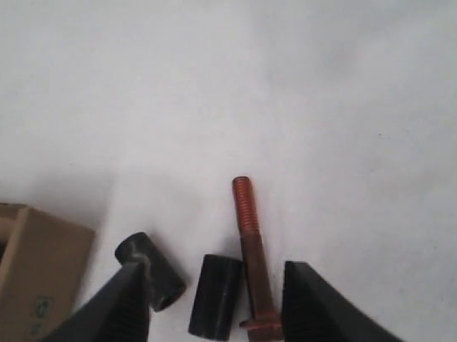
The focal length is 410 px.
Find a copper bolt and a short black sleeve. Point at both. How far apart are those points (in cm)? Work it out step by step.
Copper bolt: pixel (254, 260), depth: about 18.6 cm
Short black sleeve: pixel (218, 296), depth: about 18.0 cm
Offset across the image: about 2.2 cm
Depth offset = 18.6 - 18.0 = 0.6 cm
Total distance = sqrt(offset across the image^2 + depth offset^2) = sqrt(2.2^2 + 0.6^2) = 2.3 cm
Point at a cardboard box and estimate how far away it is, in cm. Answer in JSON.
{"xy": [38, 285], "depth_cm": 18.0}
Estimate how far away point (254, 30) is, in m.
0.234
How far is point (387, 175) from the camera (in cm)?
19.3
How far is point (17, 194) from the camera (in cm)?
23.8
